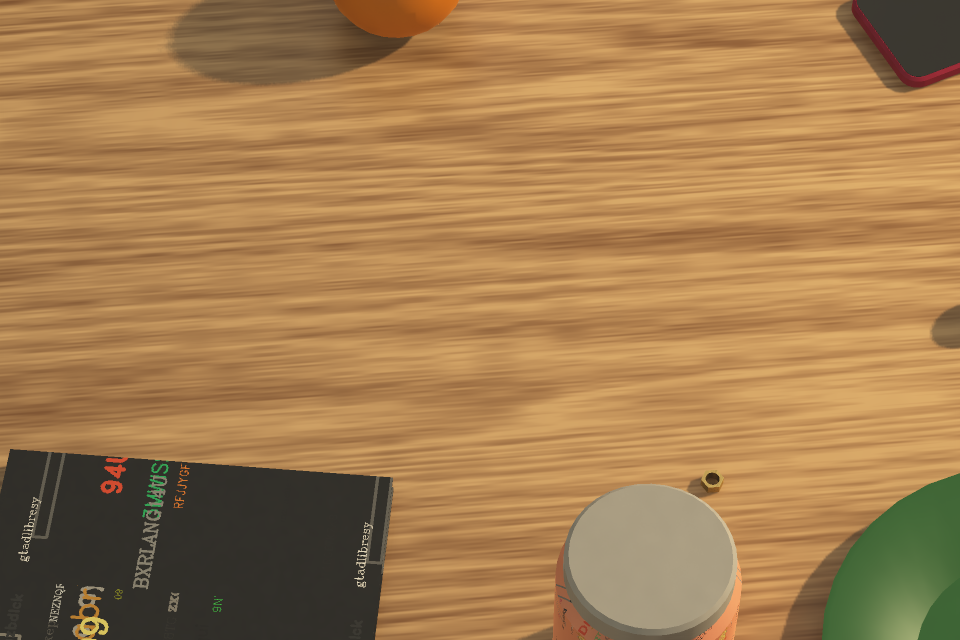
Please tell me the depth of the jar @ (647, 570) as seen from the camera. 1.12m
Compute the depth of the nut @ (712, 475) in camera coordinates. 1.28m
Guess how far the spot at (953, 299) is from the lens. 1.34m
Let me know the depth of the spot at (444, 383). 1.31m
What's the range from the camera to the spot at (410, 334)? 1.33m
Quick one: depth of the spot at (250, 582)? 1.24m
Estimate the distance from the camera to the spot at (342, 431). 1.30m
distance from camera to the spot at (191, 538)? 1.25m
